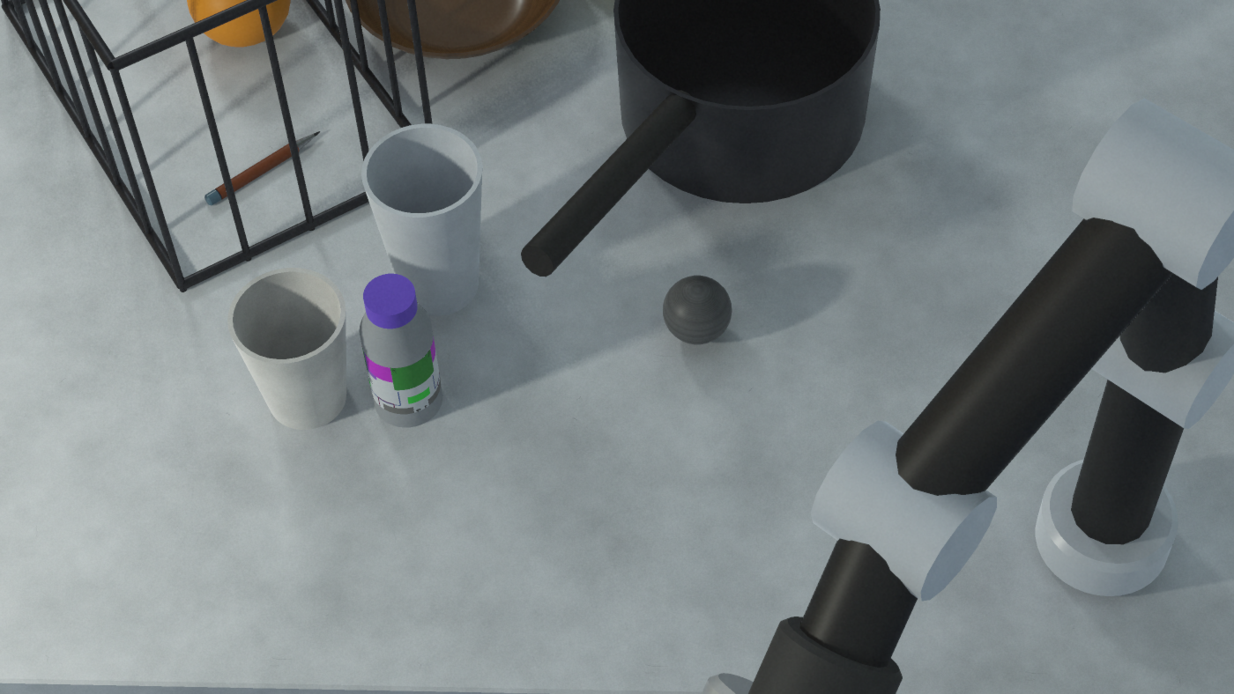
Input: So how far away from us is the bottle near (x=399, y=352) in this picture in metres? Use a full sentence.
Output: The camera sees the bottle near (x=399, y=352) at a depth of 1.25m.
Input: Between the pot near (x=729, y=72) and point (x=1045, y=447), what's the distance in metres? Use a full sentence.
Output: The estimated distance from point (x=1045, y=447) to the pot near (x=729, y=72) is 0.35m.
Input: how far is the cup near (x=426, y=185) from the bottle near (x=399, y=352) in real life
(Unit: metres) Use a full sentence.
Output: The real-world distance between the bottle near (x=399, y=352) and the cup near (x=426, y=185) is approximately 0.14m.
